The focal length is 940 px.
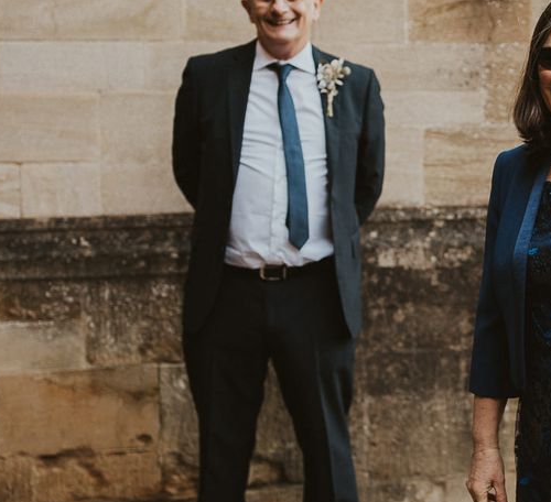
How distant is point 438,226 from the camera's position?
388cm

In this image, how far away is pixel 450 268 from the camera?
3.90 metres

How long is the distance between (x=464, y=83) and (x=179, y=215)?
4.21 feet

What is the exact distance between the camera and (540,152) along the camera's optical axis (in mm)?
2169

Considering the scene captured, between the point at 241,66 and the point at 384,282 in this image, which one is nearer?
the point at 241,66

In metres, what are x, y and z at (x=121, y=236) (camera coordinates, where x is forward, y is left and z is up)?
(3.64, 0.59, 0.06)

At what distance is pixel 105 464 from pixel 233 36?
1752 millimetres

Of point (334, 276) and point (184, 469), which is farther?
point (184, 469)

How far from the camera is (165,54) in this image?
3.66 meters

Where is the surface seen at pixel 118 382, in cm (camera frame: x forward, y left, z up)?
(369, 62, -52)

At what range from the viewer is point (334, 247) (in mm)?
3166

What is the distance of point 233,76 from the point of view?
3.21m

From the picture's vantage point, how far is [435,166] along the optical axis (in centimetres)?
391

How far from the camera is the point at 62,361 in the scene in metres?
3.64

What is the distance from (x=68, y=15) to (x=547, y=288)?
2.26 m

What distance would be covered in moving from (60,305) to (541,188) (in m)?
2.10

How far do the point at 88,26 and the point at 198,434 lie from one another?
160 cm

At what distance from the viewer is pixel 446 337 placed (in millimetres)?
3911

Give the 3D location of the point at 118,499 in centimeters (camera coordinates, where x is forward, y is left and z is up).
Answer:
(374, 63, -100)

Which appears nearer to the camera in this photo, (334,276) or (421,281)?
(334,276)

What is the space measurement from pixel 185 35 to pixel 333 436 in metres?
1.62
